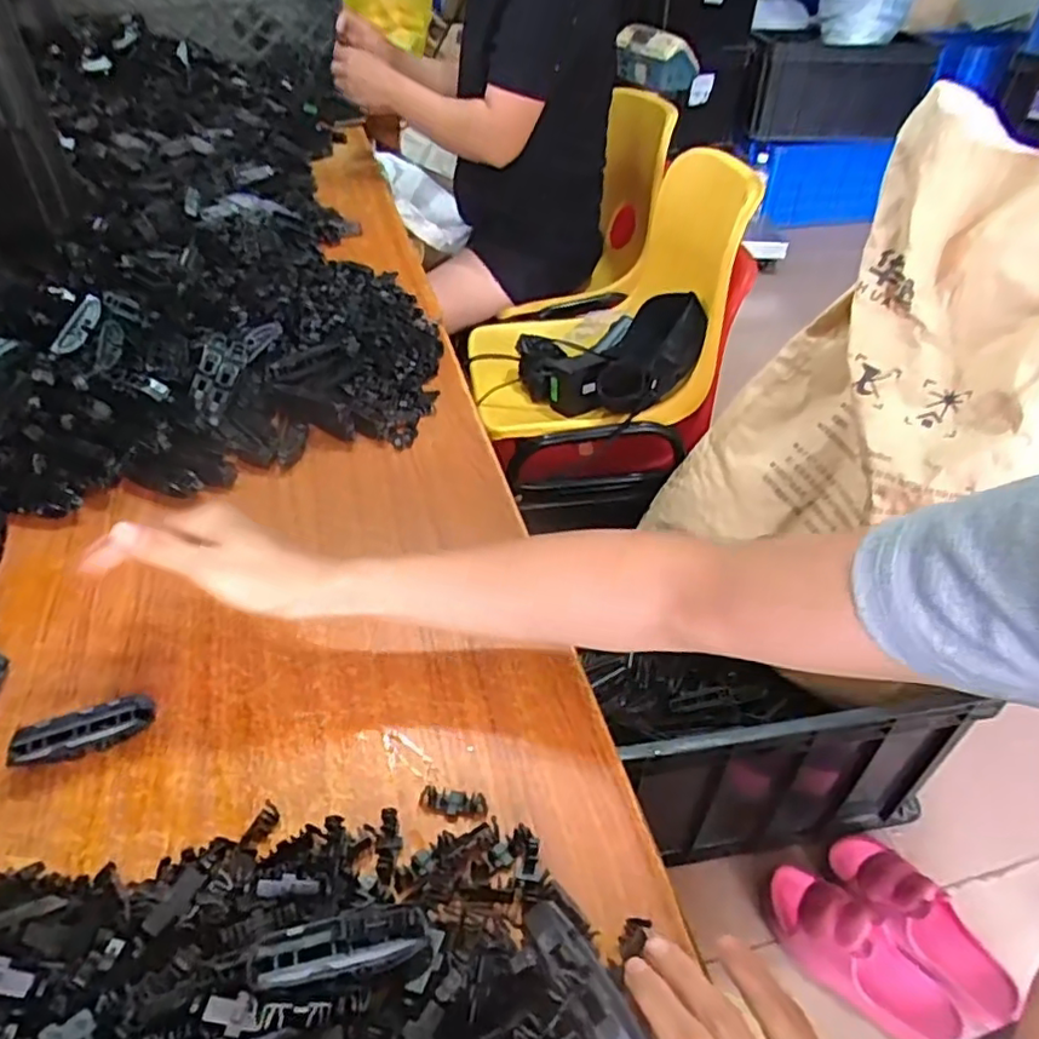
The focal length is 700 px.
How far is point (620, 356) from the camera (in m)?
0.983
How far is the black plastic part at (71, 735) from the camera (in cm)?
38.9
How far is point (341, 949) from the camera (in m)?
0.287
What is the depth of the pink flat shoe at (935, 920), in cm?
84.2
